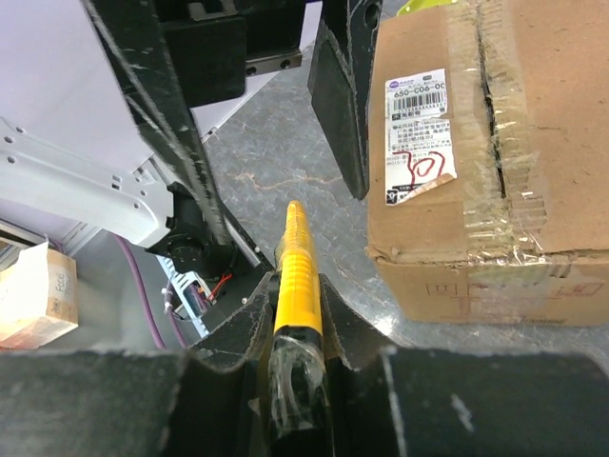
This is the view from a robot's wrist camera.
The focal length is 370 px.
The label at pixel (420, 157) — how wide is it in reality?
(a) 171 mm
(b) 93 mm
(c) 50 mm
(c) 50 mm
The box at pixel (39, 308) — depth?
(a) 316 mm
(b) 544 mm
(b) 544 mm
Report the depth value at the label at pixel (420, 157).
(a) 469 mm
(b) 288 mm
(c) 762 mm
(b) 288 mm
